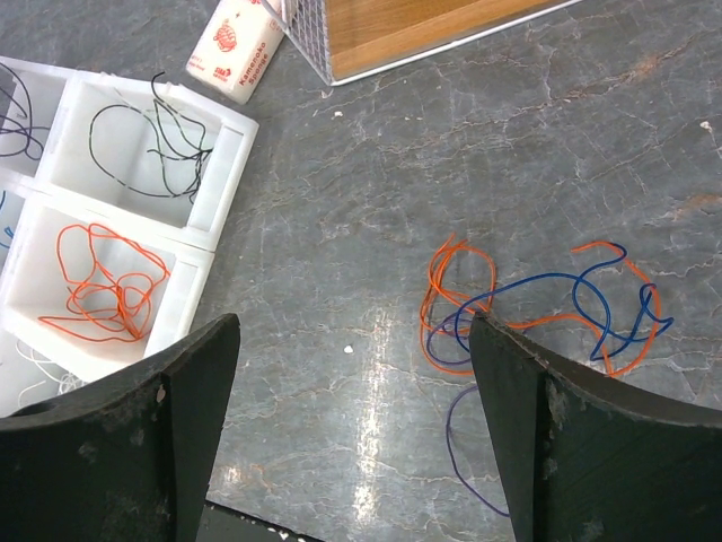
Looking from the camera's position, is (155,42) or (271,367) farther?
(155,42)

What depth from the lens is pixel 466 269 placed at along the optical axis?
1.068ft

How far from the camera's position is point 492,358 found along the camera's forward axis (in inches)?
4.97

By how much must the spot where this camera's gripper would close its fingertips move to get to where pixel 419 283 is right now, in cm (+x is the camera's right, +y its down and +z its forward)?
(4.8, -0.9, 18.9)

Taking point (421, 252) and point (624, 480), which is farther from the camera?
point (421, 252)

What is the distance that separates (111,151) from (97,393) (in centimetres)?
44.0

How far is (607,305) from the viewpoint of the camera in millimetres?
287

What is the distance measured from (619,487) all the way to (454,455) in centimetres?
26.6

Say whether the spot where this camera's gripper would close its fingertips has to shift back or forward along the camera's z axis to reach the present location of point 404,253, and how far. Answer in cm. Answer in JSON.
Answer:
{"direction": "forward", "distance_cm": 19.6}

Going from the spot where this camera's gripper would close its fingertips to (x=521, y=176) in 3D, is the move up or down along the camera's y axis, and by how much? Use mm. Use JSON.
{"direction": "up", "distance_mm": 87}

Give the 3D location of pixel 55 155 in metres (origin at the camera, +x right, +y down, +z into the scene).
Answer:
(-0.283, -0.108, 0.406)

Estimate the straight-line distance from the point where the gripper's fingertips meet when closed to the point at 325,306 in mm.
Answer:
218

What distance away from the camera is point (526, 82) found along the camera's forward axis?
1.070 feet

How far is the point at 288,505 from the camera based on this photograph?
0.356m

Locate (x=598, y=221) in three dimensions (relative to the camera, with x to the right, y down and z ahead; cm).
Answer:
(16.1, -3.4, 29.5)

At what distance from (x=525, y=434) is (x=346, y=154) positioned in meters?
0.311

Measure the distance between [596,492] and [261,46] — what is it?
42.9 cm

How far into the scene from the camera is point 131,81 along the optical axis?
1.244ft

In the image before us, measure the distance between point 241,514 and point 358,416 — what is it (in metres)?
0.139

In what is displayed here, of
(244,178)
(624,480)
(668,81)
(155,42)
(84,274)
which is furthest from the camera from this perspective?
(155,42)

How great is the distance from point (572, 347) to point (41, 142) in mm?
606

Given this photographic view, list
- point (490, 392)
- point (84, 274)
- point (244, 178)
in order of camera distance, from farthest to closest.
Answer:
point (84, 274) > point (244, 178) > point (490, 392)

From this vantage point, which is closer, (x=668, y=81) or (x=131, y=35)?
(x=668, y=81)

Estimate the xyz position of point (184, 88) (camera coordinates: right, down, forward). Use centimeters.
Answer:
(-14.3, -14.9, 35.7)

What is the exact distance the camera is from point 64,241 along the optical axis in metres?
0.430

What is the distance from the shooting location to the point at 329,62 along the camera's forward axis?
384mm

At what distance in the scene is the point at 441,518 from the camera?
31.0 cm
